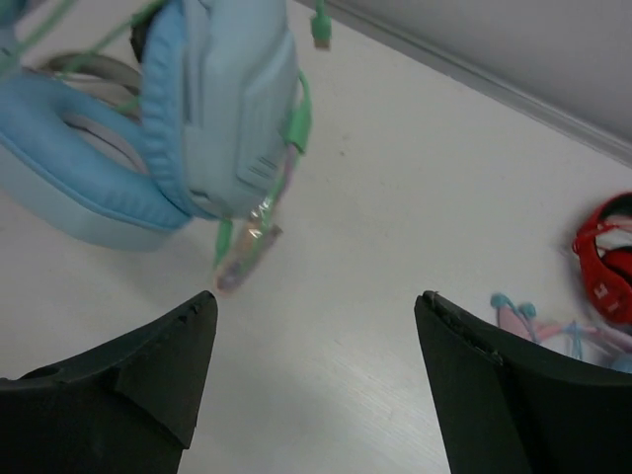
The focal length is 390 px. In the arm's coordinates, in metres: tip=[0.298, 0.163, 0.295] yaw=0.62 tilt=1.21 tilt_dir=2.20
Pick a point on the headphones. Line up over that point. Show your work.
Headphones: at (606, 267)
Spot straight below the gripper: (319, 360)
Error right in the picture ~ 0.313 m
Error up in the picture ~ 0.090 m
Picture right, in the arm's axes = (cos(yaw), sin(yaw)) = (cos(0.62), sin(0.62)) = (0.814, 0.581)
Picture up, in the arm's axes = (-sin(yaw), cos(yaw)) = (-0.581, 0.814)
Move = error right * picture right + error up * picture up = 0.313 * (0.814, 0.581) + 0.090 * (-0.581, 0.814) = (0.202, 0.255) m
New position = tip + move = (0.298, 0.163) + (0.202, 0.255) = (0.500, 0.418) m
Length of the move = sqrt(0.202**2 + 0.255**2) = 0.325 m
Lined up to begin with (within 0.02 m)? 0.325 >= 0.02, so no
